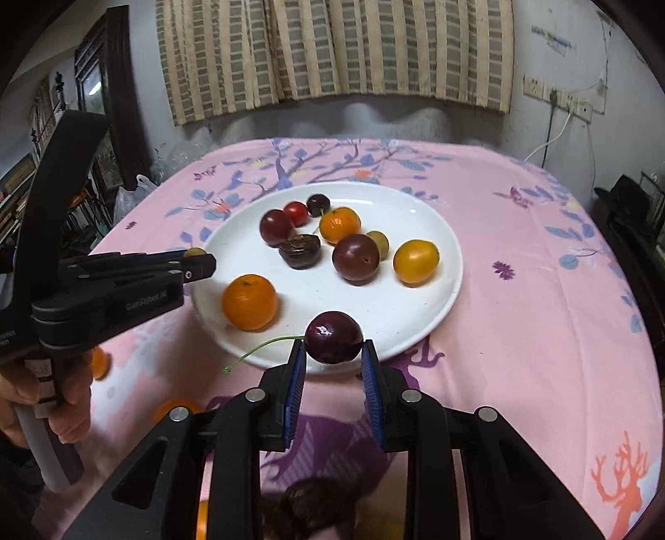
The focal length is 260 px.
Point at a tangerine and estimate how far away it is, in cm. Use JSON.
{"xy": [250, 297], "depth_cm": 18.3}
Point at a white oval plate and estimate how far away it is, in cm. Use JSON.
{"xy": [395, 315], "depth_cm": 20.2}
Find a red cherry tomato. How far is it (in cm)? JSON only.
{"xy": [296, 210], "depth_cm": 28.6}
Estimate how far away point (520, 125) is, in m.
0.62
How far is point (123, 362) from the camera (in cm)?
18.9
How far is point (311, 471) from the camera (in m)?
0.13
